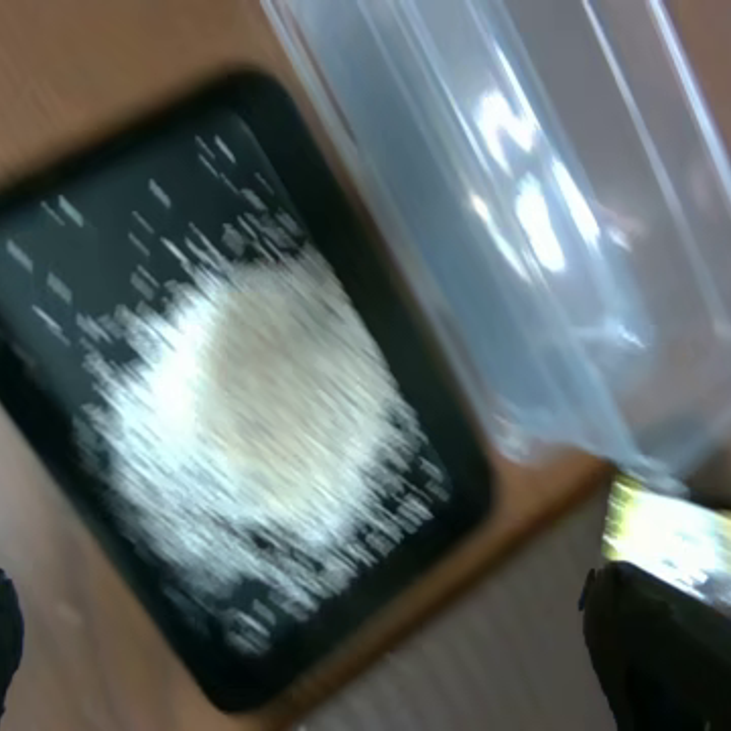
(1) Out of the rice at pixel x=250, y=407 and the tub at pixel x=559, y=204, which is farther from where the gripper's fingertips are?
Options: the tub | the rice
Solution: the tub
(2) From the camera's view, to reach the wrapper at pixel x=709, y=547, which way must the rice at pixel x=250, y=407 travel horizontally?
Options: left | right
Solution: right
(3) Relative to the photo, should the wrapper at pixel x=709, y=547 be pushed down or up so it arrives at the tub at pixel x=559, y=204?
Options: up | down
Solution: up
